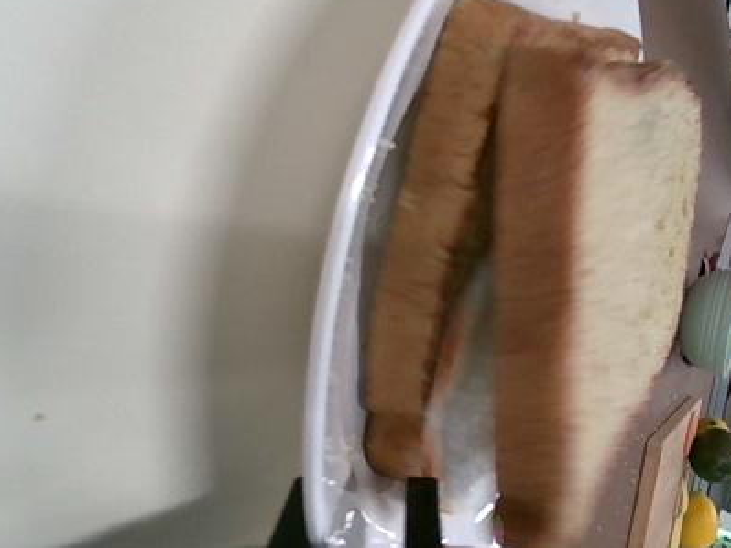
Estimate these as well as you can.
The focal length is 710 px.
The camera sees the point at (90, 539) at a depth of 13 centimetres.
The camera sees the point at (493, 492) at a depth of 18 centimetres.
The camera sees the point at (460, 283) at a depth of 16 centimetres.
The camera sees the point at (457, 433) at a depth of 17 centimetres.
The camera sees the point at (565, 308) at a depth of 15 centimetres.
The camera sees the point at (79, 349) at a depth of 12 centimetres.
